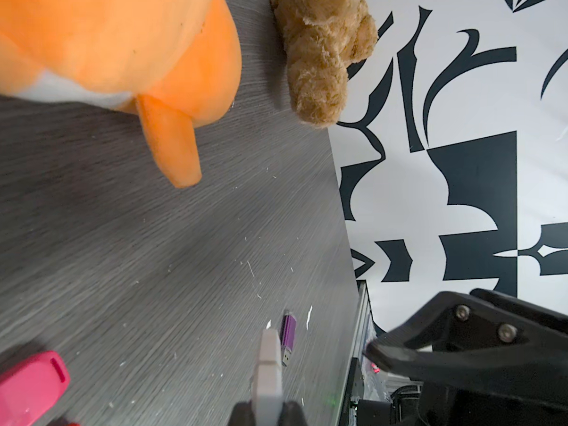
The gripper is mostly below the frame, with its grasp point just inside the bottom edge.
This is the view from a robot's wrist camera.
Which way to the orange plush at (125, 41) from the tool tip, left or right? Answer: left
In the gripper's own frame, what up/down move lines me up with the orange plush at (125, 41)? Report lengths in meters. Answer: 0.095 meters up
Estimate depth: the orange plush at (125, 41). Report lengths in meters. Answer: 0.082 meters
